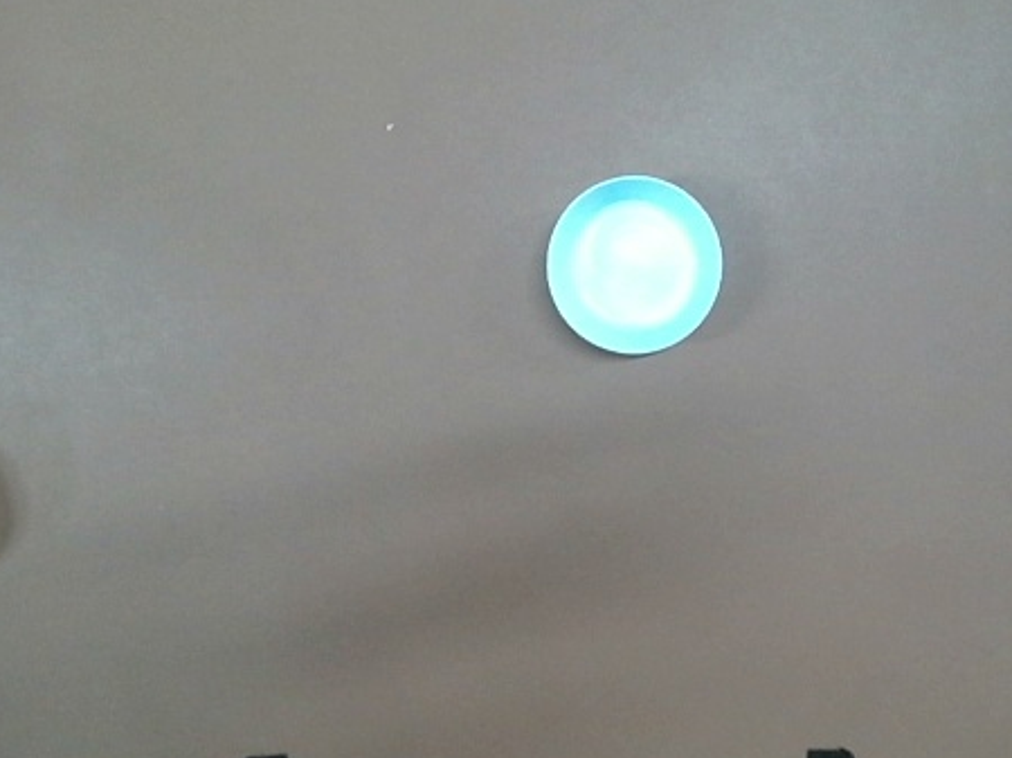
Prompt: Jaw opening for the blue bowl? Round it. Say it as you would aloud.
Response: twelve centimetres

